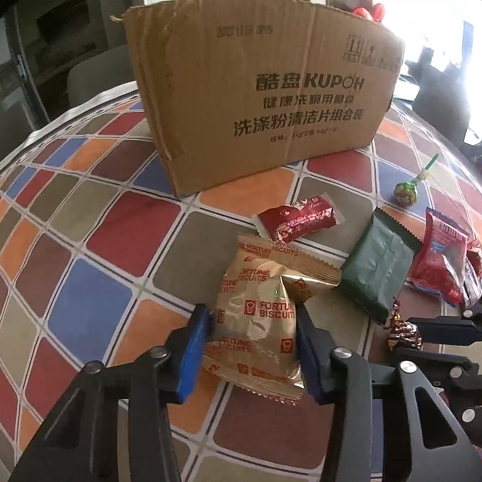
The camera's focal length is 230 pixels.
[request] Which border of the image, right or left, is farther from the lollipop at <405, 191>?
[reply] left
[request] If objects are stored in an array ordered by image column, with index 0 at the left, which gets index 0: the red wrapper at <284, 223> or the lollipop?
[reply] the red wrapper
[request] Cutting a strip off one side of this photo to lose the red wrapper but keep the green packet at <375, 270>, which side should I cut, left or right?
[reply] left
[request] If the right half of the photo were blacked out, could you still see the green packet at <375, 270>?
[reply] no
